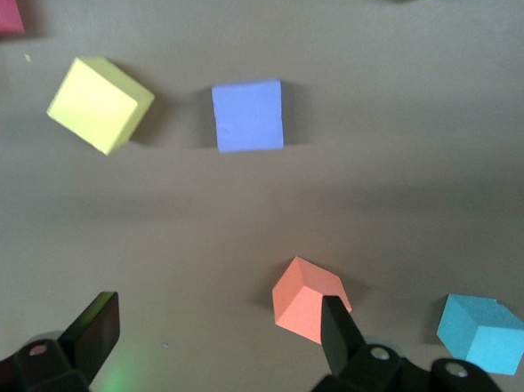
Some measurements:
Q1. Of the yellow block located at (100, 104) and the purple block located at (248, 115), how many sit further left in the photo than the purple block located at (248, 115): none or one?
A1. One

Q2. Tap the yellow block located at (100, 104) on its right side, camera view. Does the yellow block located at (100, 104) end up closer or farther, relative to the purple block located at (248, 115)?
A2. Farther

